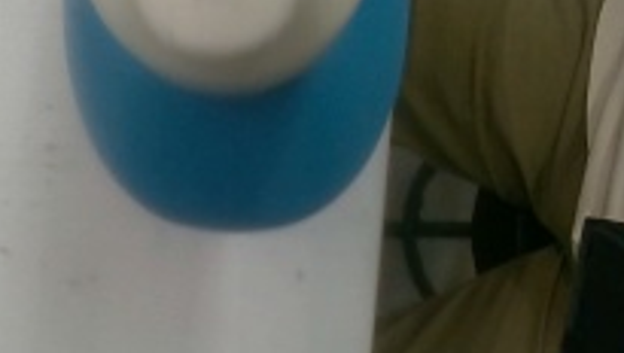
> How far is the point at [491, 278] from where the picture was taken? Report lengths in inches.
22 in
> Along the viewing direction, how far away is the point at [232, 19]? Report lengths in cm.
7 cm
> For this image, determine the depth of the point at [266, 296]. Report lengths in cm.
36 cm
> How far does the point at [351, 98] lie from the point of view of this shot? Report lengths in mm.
92 mm
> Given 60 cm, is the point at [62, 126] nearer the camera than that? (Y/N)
Y
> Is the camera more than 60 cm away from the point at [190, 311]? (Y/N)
N
